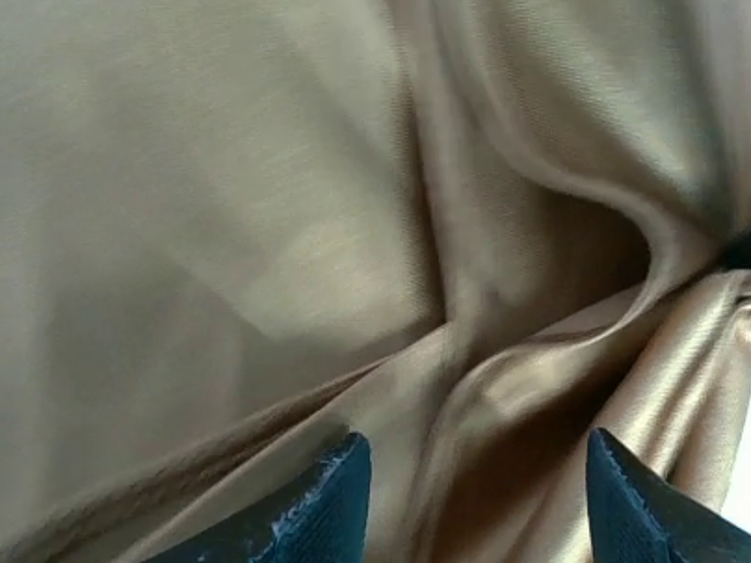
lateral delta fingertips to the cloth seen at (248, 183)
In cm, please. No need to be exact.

Left 4 cm

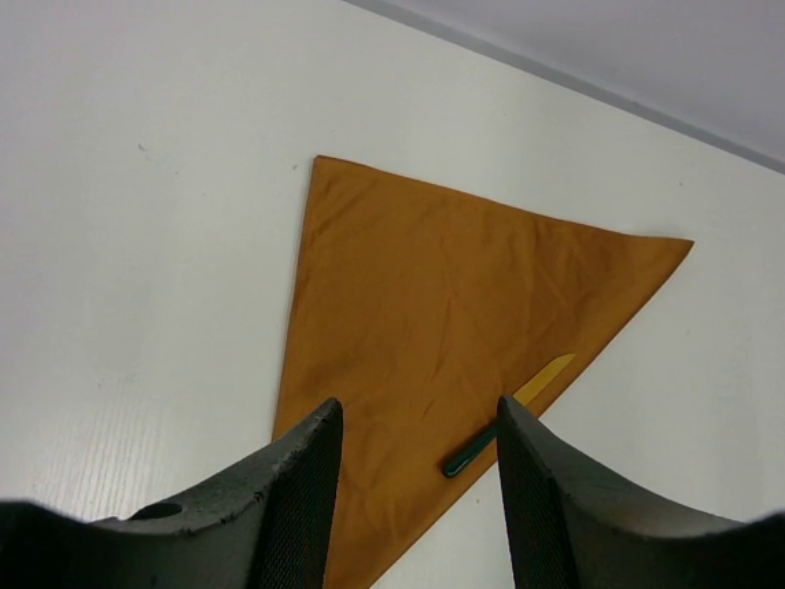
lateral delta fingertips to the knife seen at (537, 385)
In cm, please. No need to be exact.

Right 12 cm

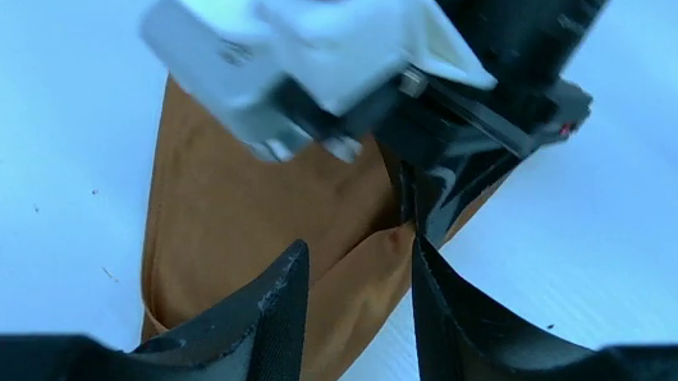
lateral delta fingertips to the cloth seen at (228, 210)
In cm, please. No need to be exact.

Left 7 cm

